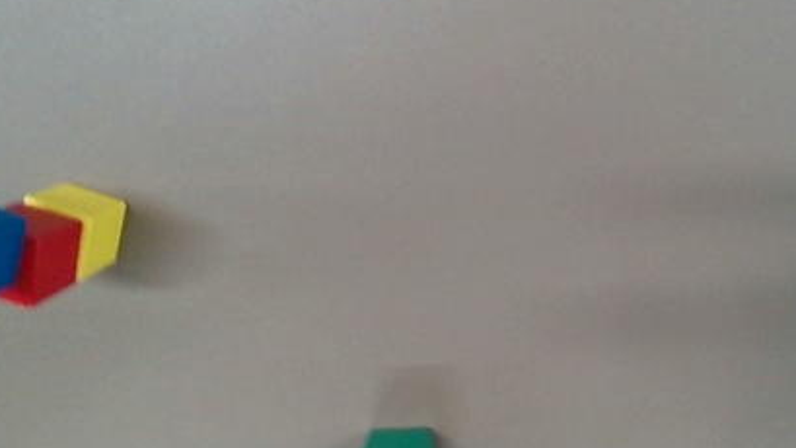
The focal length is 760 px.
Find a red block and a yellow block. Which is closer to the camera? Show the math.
Red block: pixel (51, 240), depth ≈ 48.1 cm
Yellow block: pixel (104, 211), depth ≈ 53.8 cm
Comparison: 48.1 < 53.8
Closer: red block
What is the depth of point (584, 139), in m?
0.527
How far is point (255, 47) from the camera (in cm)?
52.7
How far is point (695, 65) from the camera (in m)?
0.510
